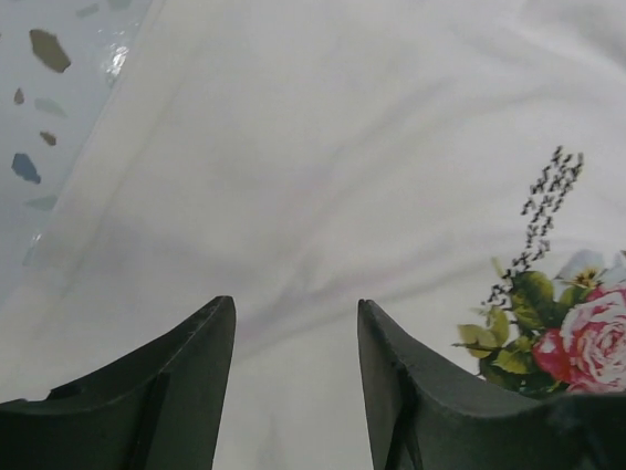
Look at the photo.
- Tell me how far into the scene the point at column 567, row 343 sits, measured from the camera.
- 11.1 inches.
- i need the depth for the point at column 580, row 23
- 10.1 inches.
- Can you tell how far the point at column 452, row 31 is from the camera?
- 9.5 inches.
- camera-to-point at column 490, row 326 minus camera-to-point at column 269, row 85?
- 1.7 inches.
